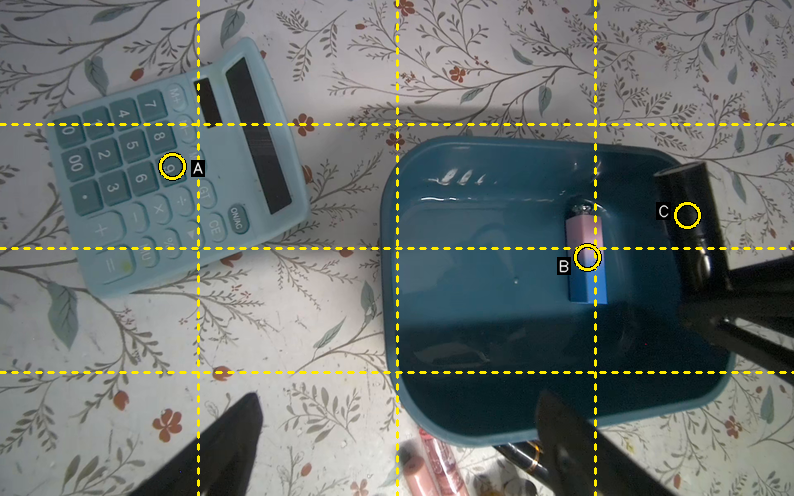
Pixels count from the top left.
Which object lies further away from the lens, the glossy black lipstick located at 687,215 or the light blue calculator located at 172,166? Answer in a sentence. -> Of the glossy black lipstick located at 687,215 and the light blue calculator located at 172,166, the more remote from the camera is the light blue calculator.
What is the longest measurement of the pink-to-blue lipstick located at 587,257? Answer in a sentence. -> Physically, the pink-to-blue lipstick located at 587,257 is about 7.8 cm in length.
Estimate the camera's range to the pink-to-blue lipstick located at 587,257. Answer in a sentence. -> Seen from the camera, the pink-to-blue lipstick located at 587,257 lies at a depth of 22.3 cm.
